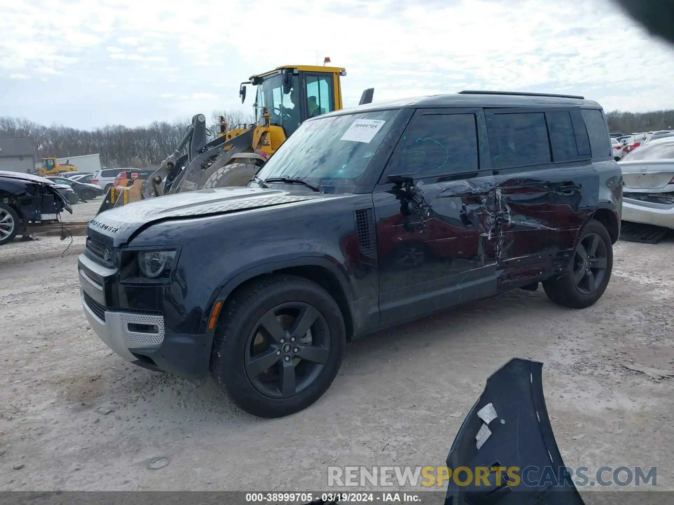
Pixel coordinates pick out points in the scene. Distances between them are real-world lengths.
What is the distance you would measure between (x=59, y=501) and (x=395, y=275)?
234cm

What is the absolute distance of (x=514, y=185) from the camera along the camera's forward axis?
428cm

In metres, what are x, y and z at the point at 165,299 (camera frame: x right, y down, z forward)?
(-0.95, 0.26, 2.89)

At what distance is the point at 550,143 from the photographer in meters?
4.69

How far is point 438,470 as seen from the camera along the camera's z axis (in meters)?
2.71

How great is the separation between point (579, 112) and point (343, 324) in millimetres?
3296

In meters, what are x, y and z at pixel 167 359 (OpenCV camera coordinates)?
(-0.96, 0.61, 2.94)

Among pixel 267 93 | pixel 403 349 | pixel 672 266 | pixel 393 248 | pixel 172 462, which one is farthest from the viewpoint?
pixel 267 93

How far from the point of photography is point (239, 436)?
3.09 metres

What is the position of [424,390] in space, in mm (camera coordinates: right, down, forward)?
(601, 948, 3559)

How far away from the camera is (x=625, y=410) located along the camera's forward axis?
3.22 metres

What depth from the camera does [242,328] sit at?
298 cm

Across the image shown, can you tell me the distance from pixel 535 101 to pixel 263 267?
10.3ft

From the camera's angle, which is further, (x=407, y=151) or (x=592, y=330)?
(x=592, y=330)

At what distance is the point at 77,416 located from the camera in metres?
3.37

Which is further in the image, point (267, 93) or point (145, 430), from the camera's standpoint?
point (267, 93)

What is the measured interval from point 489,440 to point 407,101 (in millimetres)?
2841

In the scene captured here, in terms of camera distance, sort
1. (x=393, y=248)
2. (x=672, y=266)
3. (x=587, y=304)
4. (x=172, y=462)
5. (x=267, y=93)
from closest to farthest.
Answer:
(x=172, y=462)
(x=393, y=248)
(x=587, y=304)
(x=672, y=266)
(x=267, y=93)

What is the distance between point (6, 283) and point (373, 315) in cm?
576

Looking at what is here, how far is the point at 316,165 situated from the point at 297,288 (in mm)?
1240

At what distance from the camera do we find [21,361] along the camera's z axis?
4.25 m

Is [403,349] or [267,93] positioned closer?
[403,349]

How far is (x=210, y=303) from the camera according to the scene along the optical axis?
9.48 feet
